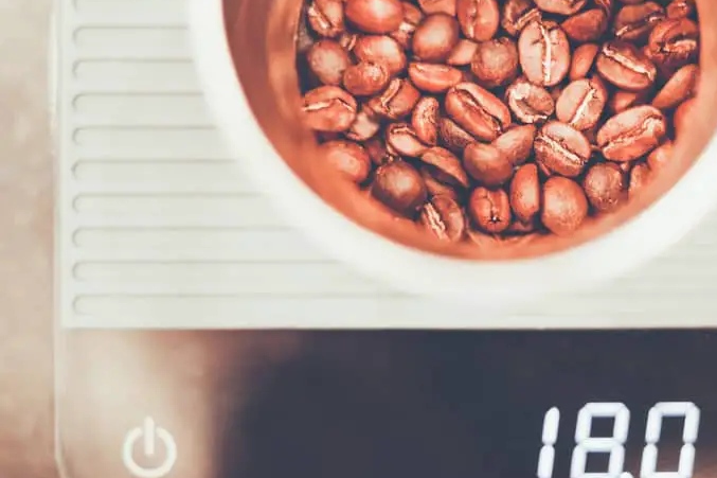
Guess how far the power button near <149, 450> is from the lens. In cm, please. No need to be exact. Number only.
22
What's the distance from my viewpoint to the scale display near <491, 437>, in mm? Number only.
221
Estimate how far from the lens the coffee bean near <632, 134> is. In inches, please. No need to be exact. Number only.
9
